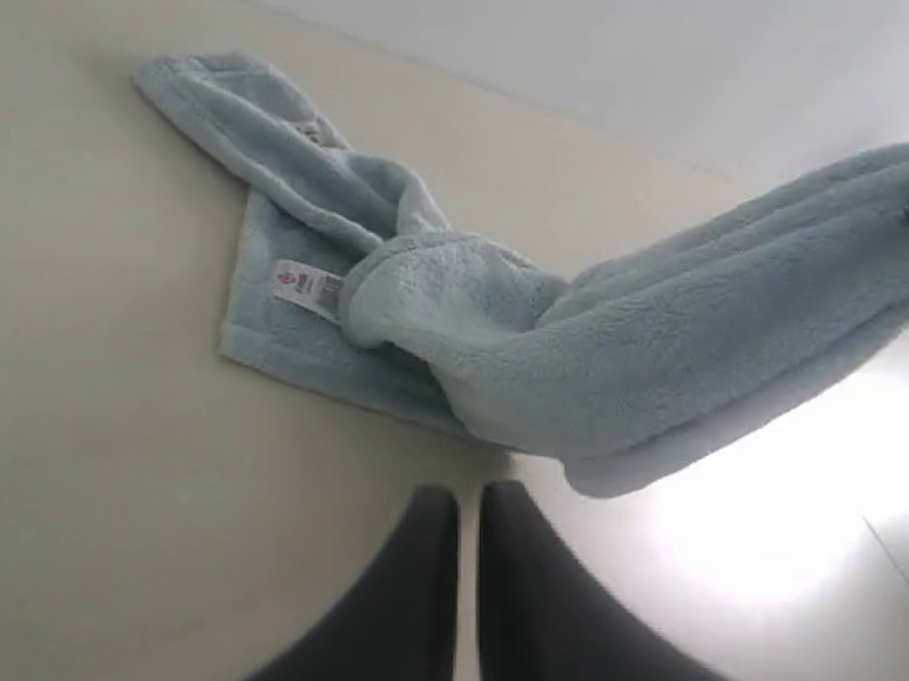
Tell me if the tool tip is pointed at the towel seen at 605,352 with no more than 38 mm of miss. True or false? False
Looking down the gripper's axis, how far ahead of the tips is the towel seen at 605,352 in mm? Number only. 265
